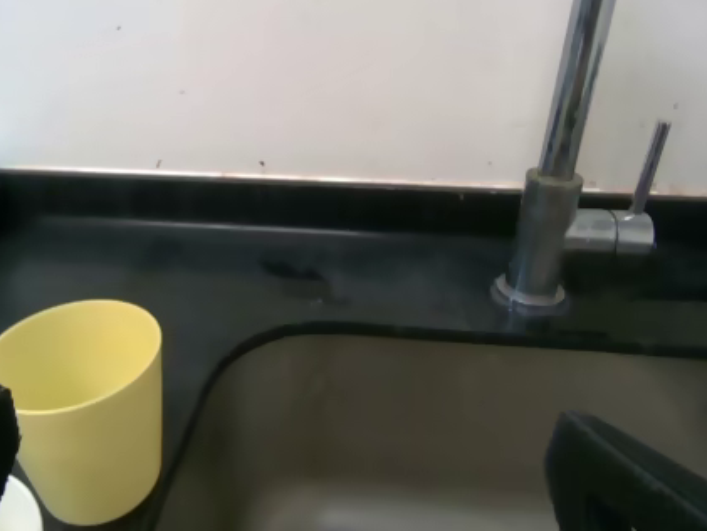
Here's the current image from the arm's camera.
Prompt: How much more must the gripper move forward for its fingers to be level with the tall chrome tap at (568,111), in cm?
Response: 28.2 cm

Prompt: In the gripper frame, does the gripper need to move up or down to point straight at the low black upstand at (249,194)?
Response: Down

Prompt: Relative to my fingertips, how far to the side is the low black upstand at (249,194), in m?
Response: Left by 0.037 m

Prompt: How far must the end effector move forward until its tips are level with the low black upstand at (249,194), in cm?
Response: 39.5 cm

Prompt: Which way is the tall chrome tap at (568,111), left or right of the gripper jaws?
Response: Right

